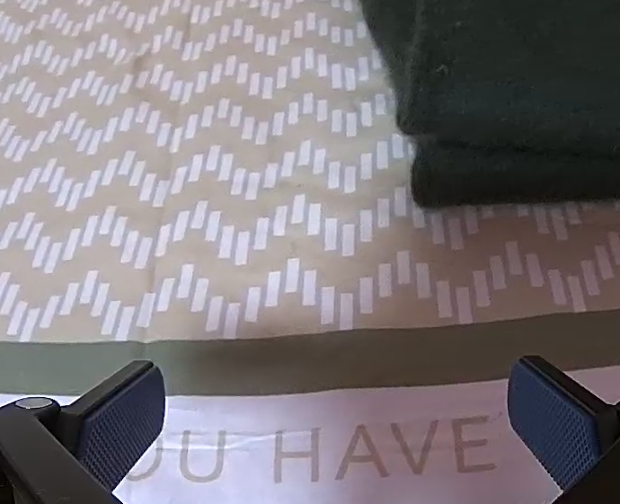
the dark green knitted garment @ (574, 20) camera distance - 228 mm
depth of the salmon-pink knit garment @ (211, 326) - Not in this picture
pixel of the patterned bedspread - (44, 154)
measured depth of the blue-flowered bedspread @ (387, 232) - No blue-flowered bedspread in this image
